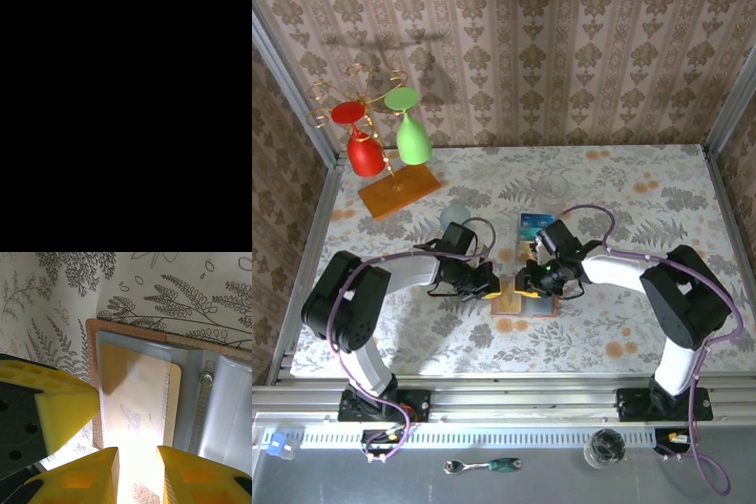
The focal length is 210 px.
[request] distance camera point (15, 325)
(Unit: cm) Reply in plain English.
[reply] Point (15, 325) sits about 21.8 centimetres away.
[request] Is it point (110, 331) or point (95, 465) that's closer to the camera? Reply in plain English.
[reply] Point (95, 465) is closest.
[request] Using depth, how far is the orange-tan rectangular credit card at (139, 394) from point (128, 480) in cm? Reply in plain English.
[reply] Around 9.0 centimetres.
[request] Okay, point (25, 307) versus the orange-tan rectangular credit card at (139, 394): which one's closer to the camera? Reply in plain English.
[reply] Looks like the orange-tan rectangular credit card at (139, 394).
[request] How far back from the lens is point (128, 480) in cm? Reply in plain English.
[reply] Depth: 16.6 centimetres.
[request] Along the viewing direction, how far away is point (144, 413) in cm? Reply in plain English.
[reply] Roughly 11.7 centimetres from the viewpoint.
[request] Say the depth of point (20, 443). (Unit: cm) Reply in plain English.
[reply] I'd say 10.4 centimetres.
